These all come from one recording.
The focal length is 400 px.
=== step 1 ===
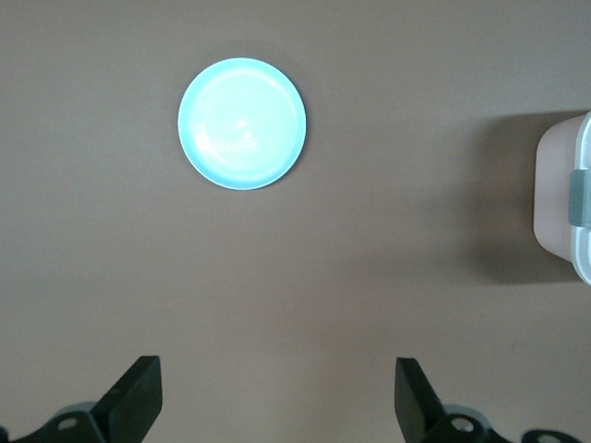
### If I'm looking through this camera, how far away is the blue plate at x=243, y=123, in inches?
~23.1 inches

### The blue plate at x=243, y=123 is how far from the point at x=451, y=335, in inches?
~18.2 inches

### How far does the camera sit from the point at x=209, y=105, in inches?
~23.0 inches

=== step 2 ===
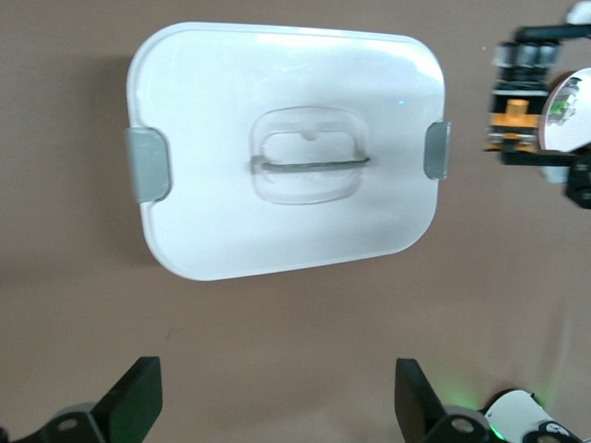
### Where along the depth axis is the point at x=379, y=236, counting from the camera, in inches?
~17.8 inches

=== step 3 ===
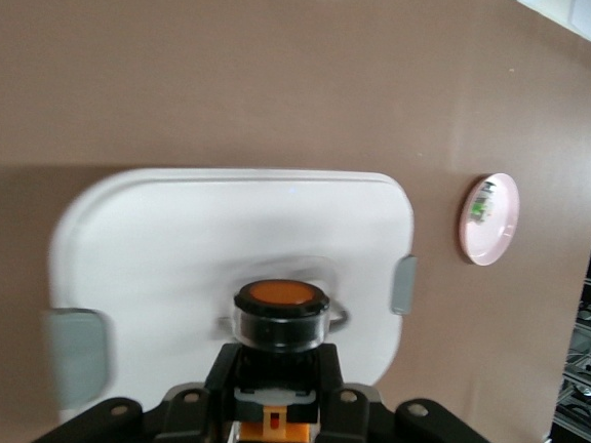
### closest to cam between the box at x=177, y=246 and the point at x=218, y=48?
The box at x=177, y=246

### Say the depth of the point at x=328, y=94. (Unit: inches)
~20.1 inches

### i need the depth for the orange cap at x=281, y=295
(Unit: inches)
~5.6 inches

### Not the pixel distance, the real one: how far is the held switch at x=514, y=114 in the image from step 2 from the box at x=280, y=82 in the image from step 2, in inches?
~8.0 inches

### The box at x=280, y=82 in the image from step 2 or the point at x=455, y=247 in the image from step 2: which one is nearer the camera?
The box at x=280, y=82 in the image from step 2

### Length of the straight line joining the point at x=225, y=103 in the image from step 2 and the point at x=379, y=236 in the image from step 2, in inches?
~8.7 inches

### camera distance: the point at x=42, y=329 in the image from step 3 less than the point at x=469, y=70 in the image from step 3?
Yes

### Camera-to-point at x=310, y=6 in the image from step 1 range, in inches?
~22.3 inches

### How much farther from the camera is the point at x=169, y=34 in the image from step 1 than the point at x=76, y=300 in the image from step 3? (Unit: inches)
13.2 inches

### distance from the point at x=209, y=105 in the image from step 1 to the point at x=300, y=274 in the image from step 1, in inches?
~11.3 inches

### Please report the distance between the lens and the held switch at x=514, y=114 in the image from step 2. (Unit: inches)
~11.0 inches

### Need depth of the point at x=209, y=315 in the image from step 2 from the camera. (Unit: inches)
~22.4 inches

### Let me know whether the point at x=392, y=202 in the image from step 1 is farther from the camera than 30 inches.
No

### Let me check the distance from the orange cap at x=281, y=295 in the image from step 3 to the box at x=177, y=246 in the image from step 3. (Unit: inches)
~6.1 inches

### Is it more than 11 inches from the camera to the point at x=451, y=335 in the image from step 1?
Yes

